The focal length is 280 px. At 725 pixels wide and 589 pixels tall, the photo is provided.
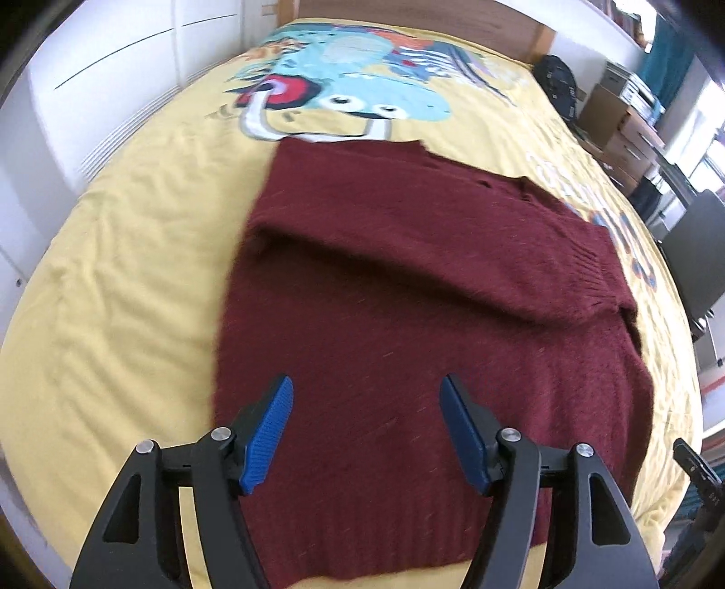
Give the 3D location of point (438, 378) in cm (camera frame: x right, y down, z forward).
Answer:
(6.0, 5.9, 21.2)

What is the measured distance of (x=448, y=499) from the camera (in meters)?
0.17

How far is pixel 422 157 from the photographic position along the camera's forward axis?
0.34 metres

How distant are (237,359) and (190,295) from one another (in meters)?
0.09

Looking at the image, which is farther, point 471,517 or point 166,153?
point 166,153

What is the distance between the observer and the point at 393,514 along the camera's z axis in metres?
0.16

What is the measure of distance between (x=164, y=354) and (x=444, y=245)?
27.5 centimetres

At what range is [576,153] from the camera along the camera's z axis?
615 mm

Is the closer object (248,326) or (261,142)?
(248,326)

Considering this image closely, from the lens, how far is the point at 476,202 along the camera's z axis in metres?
0.27

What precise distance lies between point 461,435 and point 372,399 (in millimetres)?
121

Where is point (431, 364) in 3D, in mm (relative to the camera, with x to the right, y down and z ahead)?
(55, 48, 216)

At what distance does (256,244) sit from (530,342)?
0.28 m

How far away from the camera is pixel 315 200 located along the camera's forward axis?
0.25m

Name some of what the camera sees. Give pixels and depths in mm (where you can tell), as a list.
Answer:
- dark chair [698, 244]
- yellow bedspread [126, 281]: 228 mm
- dark red knit sweater [408, 290]: 241 mm

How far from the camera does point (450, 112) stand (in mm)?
506

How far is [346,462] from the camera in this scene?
178mm

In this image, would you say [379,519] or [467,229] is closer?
[379,519]
